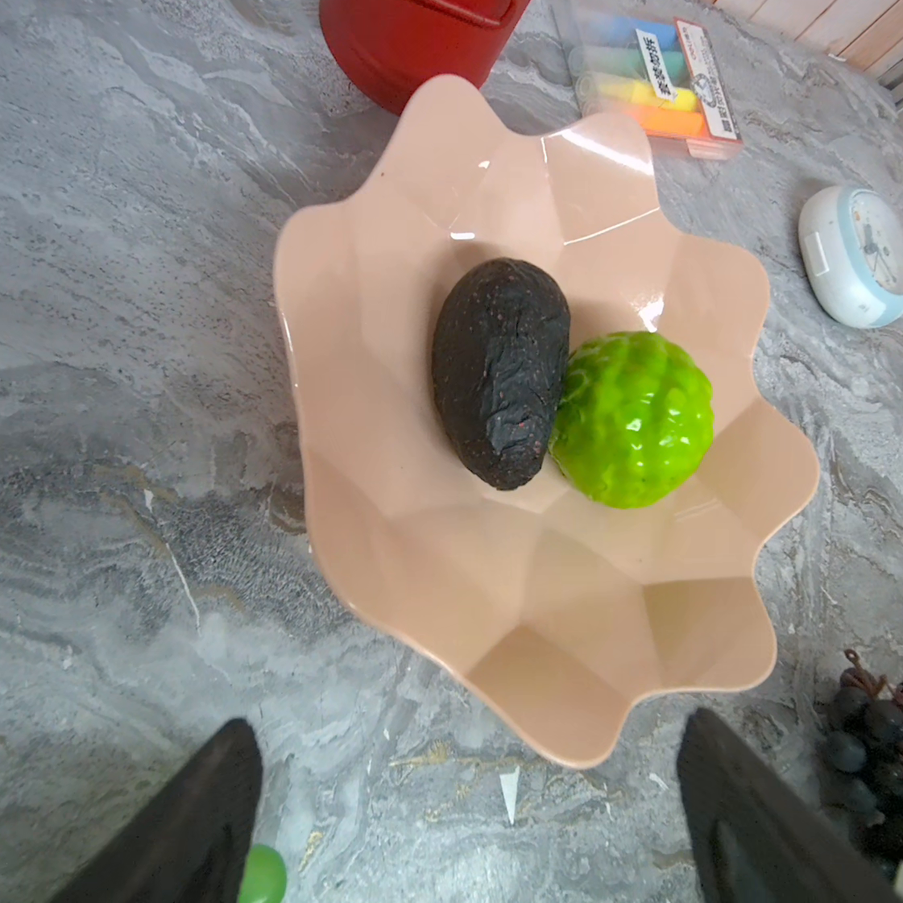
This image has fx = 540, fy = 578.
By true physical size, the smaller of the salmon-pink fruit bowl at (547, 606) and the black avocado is the black avocado.
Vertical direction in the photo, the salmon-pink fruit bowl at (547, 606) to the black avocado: up.
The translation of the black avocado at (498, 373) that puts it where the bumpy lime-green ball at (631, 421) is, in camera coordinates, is 6 cm right, 2 cm down and 1 cm forward.
